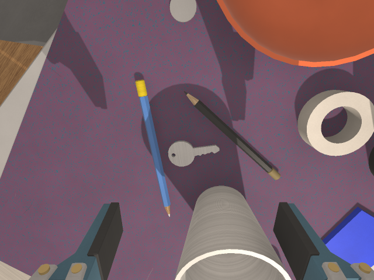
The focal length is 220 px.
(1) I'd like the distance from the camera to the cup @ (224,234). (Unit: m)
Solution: About 0.147 m from the camera.
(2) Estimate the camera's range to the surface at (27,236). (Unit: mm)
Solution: It's 269 mm away.
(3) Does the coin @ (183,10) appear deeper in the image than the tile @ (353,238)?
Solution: nope
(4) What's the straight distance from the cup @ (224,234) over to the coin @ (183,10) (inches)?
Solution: About 7.0 in, straight-line.
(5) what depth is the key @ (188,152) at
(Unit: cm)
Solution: Estimated at 21.6 cm.
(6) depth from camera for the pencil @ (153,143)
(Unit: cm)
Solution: Roughly 21.2 cm from the viewpoint.
